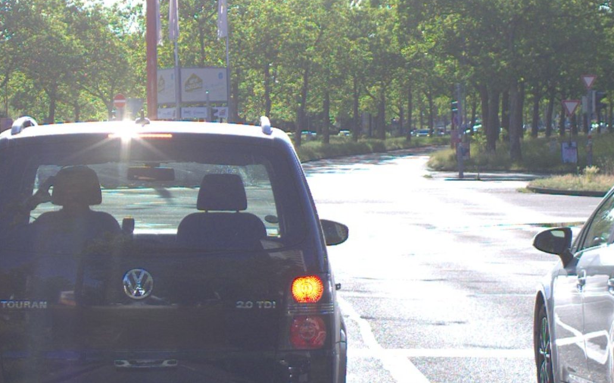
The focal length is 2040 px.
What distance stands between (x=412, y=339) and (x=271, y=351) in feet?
27.0

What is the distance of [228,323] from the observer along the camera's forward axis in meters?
8.09

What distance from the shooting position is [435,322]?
18116 millimetres

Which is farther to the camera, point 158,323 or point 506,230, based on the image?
point 506,230

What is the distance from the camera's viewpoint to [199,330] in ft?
26.4

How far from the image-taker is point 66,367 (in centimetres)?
801

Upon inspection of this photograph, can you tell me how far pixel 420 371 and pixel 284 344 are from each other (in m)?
5.84

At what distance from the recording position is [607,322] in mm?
10136

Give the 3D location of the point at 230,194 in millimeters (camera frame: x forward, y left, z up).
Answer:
(8230, 311, -12)

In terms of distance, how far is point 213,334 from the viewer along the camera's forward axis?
810cm

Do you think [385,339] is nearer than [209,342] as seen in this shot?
No

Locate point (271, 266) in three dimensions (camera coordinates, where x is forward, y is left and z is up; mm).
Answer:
(8076, 142, -295)

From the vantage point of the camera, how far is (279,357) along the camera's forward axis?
7878 mm

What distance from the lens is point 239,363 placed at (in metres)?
7.98

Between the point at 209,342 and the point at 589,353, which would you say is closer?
the point at 209,342

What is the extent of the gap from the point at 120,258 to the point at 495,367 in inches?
201

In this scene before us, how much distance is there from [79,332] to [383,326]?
9.79 m

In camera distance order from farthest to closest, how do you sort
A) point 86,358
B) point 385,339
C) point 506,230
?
point 506,230 → point 385,339 → point 86,358

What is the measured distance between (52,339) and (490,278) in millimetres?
16828

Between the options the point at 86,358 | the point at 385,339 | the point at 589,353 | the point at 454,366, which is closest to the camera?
the point at 86,358

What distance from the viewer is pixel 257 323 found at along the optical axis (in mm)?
8012

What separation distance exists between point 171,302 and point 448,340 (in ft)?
27.7

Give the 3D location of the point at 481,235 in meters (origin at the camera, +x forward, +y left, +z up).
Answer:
(35.65, -3.03, -0.76)
